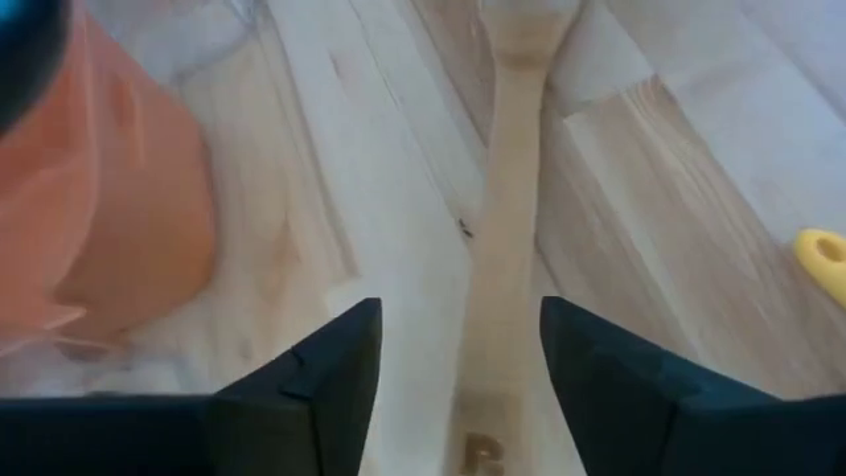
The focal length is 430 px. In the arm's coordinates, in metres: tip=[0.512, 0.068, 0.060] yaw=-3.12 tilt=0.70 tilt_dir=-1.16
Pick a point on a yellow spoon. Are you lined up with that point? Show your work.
Yellow spoon: at (821, 245)
Going straight down, the gripper lands at: (500, 334)
Gap right in the picture ≈ 0.111 m
Gap up in the picture ≈ 0.027 m
Picture right, in the arm's axes = (cos(yaw), sin(yaw)) = (cos(-3.12), sin(-3.12)) = (-1.000, -0.022)
Picture up, in the arm's axes = (-sin(yaw), cos(yaw)) = (0.022, -1.000)
Move = gap right × picture right + gap up × picture up = 0.111 × (-1.000, -0.022) + 0.027 × (0.022, -1.000) = (-0.110, -0.029) m
Goal = tip + move = (0.512, 0.068) + (-0.110, -0.029) = (0.402, 0.039) m
Length of the move = √((-0.110)² + (-0.029)²) = 0.114 m
Lined up (within 0.02 m)? 0.114 ≥ 0.02, so no
